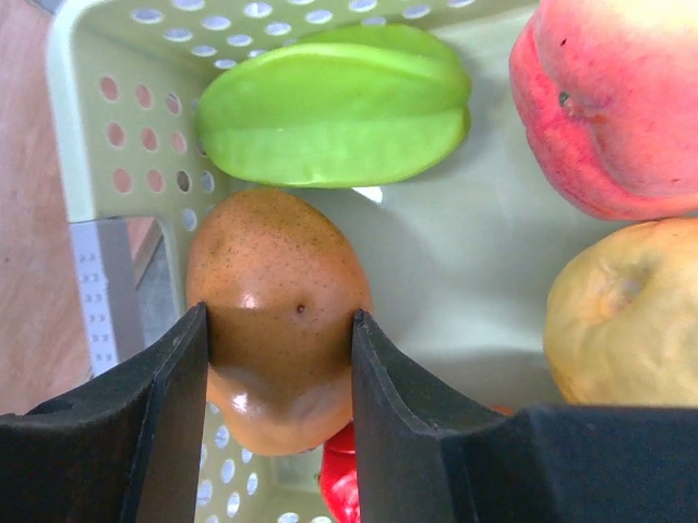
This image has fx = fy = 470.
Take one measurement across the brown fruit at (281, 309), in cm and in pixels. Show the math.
Physical size ≈ 8.6 cm
Edges: (257, 189), (310, 449)
Apparent size = √((310 − 257)² + (449 − 189)²) = 265 px
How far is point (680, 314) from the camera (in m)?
0.105
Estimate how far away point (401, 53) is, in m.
0.139
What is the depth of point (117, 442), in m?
0.065
